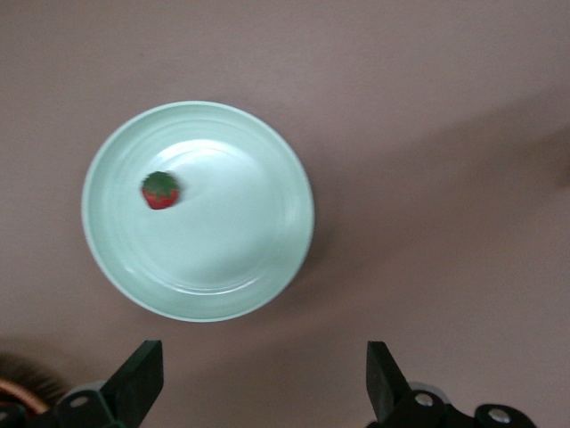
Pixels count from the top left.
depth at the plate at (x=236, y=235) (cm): 32.4
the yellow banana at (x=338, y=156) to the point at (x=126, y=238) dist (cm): Not in this picture
